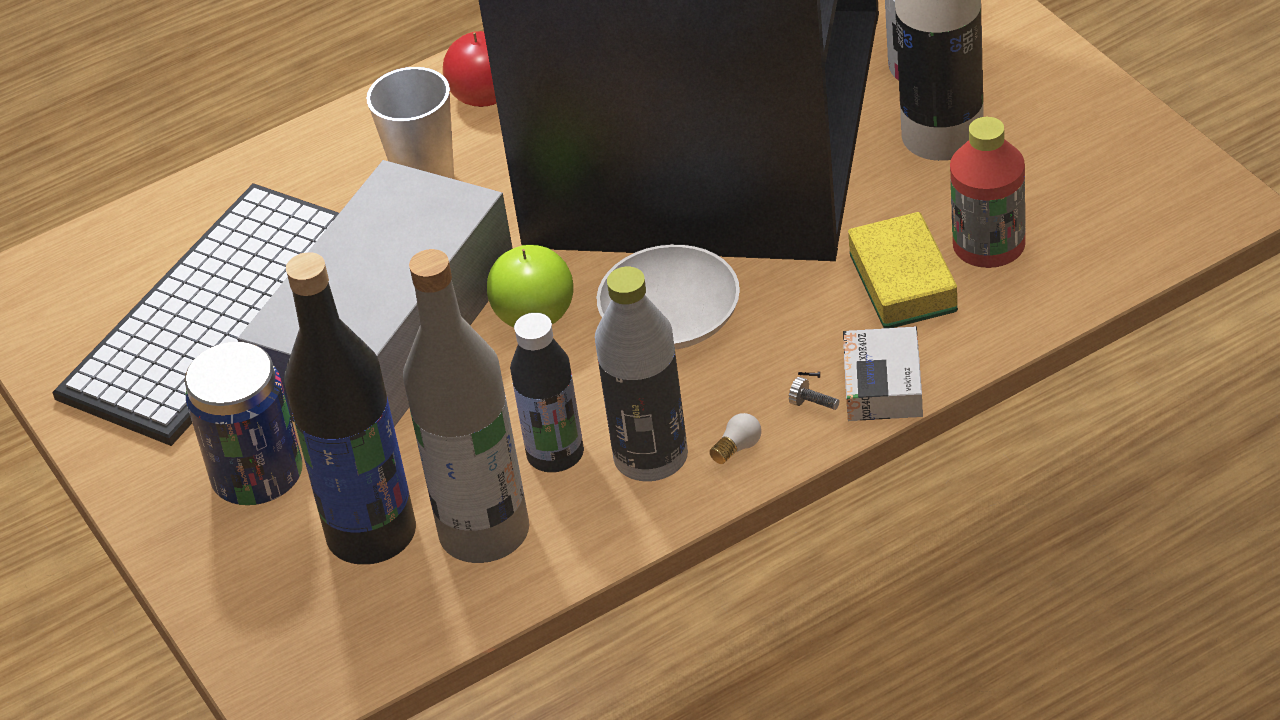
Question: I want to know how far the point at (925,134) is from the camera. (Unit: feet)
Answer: Roughly 8.7 feet

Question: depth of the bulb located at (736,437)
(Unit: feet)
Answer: Roughly 8.0 feet

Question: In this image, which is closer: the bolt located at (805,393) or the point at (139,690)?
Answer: The bolt located at (805,393)

